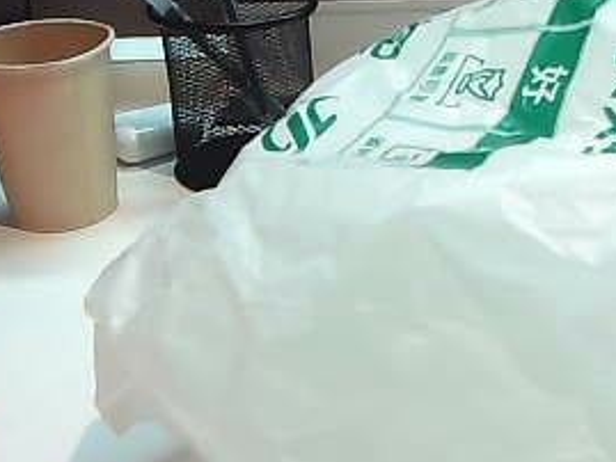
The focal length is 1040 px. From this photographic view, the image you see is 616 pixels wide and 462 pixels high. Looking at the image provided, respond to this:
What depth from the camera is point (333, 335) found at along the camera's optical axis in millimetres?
289

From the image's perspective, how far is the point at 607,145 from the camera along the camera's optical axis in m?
0.309

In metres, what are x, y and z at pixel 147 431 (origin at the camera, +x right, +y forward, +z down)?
(-0.058, 0.408, 0.073)

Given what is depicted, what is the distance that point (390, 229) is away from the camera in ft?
0.927

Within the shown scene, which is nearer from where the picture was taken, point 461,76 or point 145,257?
point 145,257

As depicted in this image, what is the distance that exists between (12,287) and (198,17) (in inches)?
7.28

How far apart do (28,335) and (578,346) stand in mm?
282

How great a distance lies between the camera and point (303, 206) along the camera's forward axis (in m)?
0.308

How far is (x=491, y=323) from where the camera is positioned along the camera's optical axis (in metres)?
0.274

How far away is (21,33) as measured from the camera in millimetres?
570

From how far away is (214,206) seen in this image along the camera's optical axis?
327 millimetres

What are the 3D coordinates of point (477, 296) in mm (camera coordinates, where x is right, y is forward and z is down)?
(45, 274, 18)

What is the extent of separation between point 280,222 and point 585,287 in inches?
3.67

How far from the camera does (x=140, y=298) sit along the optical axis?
12.82 inches

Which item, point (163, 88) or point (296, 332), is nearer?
point (296, 332)

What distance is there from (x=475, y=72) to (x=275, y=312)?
0.404ft

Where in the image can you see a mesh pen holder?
(234, 78)

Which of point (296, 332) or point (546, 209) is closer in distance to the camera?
point (546, 209)
